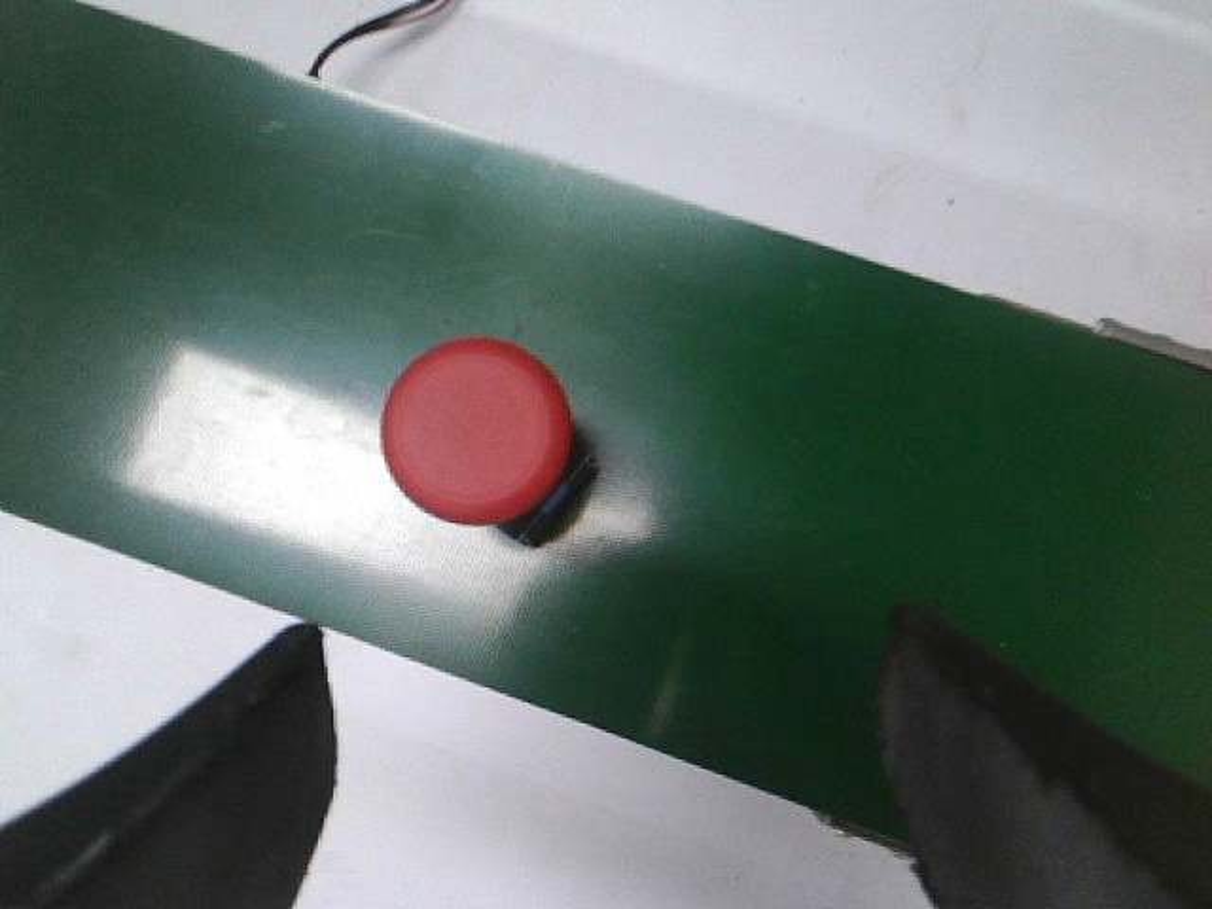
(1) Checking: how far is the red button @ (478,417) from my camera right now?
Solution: around 15.9 centimetres
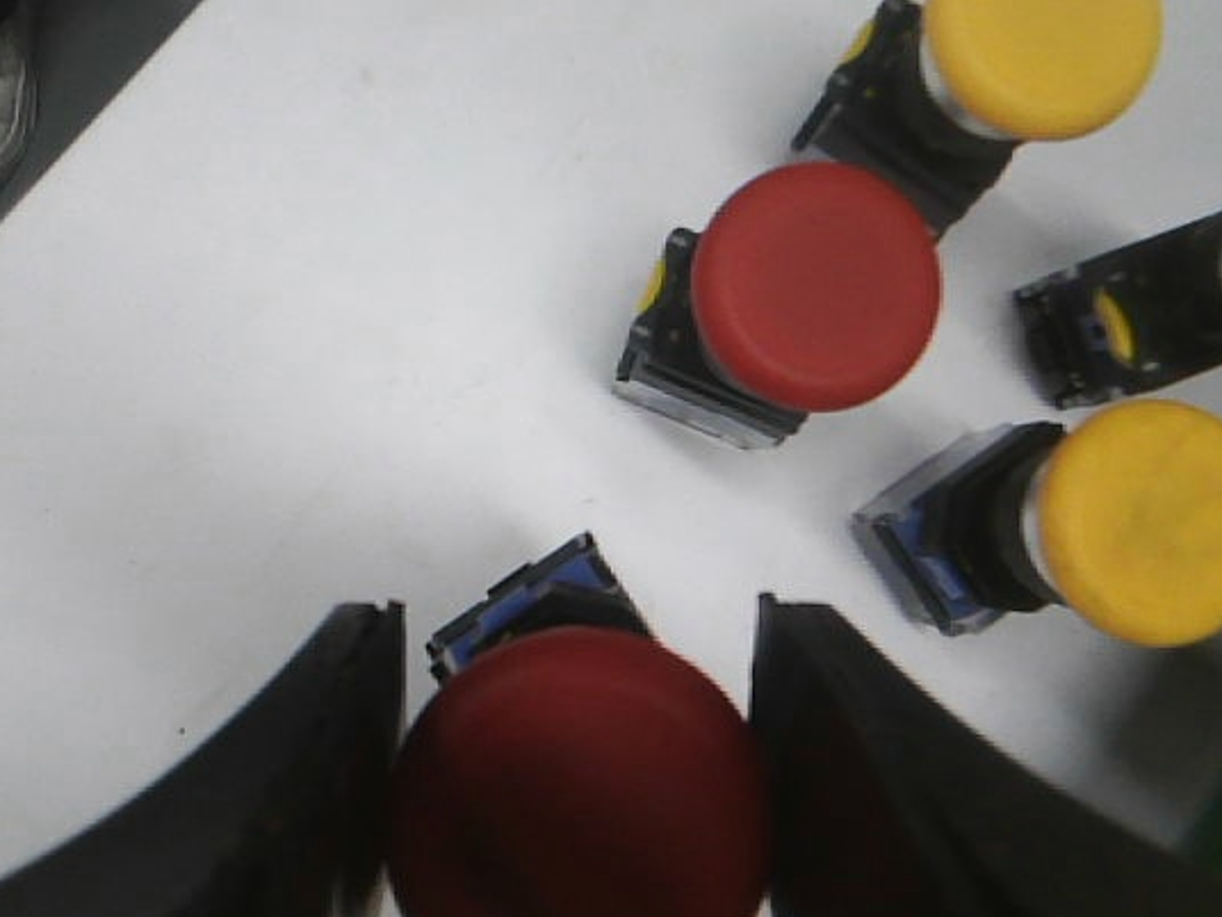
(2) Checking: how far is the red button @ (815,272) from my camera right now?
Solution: around 16.7 centimetres
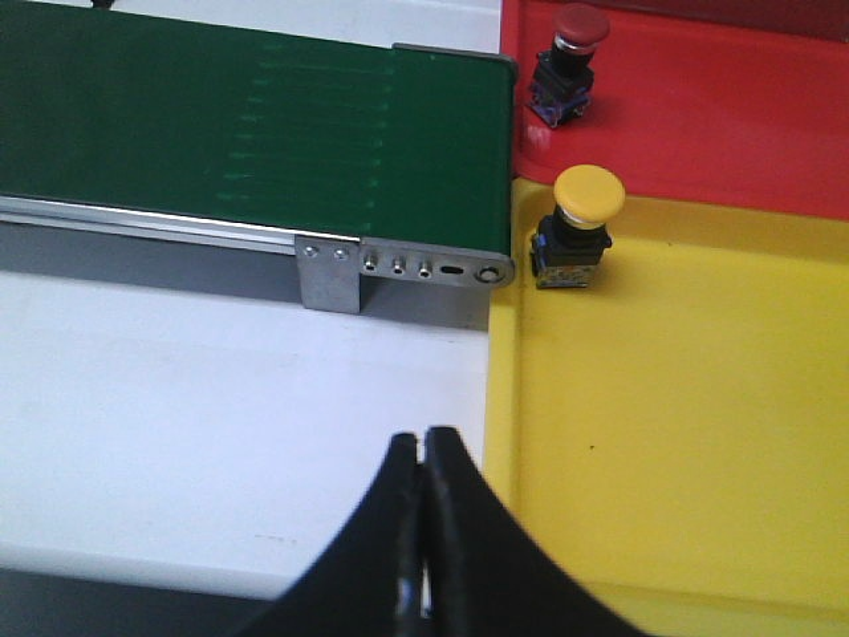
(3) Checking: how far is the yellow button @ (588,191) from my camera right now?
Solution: around 34.6 centimetres
